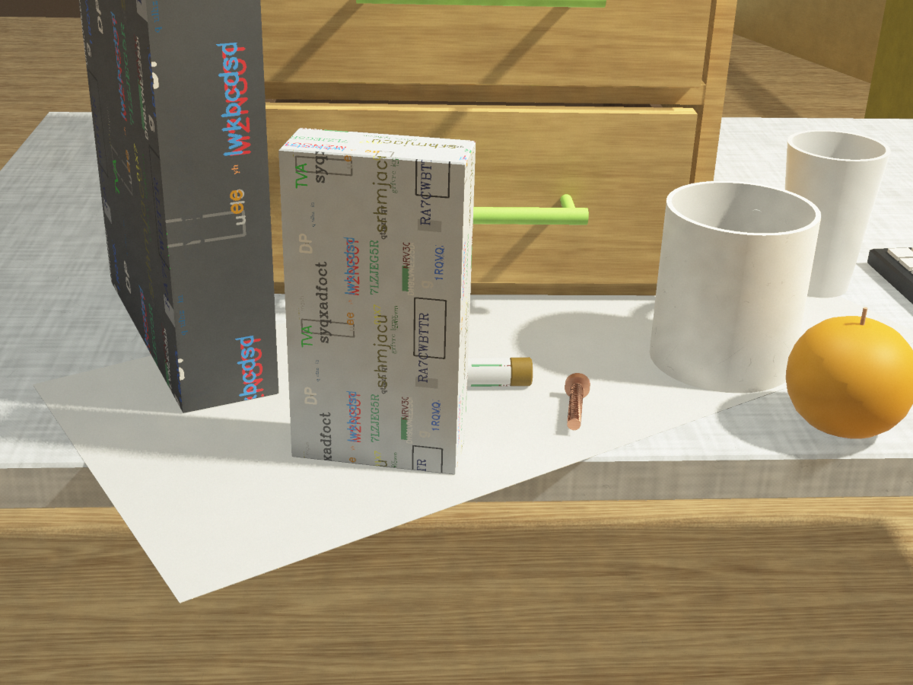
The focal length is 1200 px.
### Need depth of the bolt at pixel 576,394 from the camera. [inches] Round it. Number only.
28

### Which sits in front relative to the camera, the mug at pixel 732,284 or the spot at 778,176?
mug at pixel 732,284

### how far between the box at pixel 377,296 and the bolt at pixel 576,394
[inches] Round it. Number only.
6

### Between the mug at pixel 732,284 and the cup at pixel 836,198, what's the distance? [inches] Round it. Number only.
7

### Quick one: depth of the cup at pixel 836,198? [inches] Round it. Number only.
32

